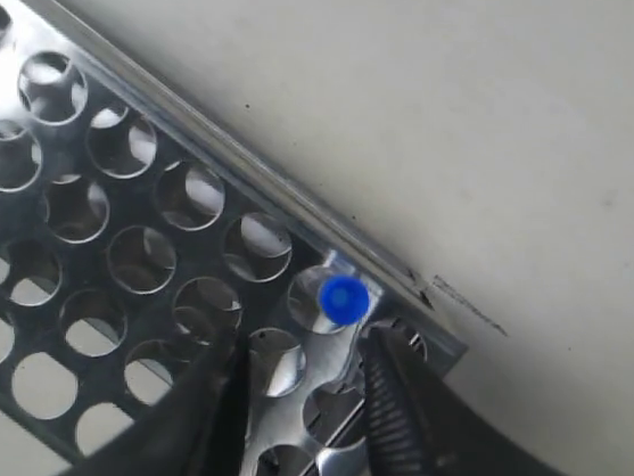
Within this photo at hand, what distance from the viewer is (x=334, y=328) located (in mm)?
172

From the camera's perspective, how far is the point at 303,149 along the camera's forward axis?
0.250m

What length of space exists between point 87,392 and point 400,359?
0.394 feet

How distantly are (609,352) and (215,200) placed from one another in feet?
0.635

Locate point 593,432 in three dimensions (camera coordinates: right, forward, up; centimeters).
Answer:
(12.6, 26.2, -8.8)

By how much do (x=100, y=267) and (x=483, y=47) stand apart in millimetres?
179

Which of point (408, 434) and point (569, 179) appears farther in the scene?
point (569, 179)

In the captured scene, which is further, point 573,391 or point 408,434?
point 573,391

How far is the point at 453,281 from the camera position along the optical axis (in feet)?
0.837

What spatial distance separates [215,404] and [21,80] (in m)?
0.133

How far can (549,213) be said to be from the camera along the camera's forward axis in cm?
25.0

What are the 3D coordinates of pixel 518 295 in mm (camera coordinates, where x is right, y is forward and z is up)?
(90, 255, -26)

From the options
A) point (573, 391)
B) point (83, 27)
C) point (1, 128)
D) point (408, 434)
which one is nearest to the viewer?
point (408, 434)

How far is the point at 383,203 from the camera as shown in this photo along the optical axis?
25.2 centimetres

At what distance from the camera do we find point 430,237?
0.830ft

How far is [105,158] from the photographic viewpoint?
0.559 ft

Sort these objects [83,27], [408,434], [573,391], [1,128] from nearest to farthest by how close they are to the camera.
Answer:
[408,434]
[1,128]
[83,27]
[573,391]

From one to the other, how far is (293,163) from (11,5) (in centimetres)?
12.3

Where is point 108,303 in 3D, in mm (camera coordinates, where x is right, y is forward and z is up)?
(-66, 179, -21)

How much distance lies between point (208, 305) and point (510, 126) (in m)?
0.153

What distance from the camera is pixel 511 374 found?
0.260 meters

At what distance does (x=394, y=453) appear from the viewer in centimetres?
9.3

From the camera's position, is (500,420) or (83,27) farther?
(500,420)
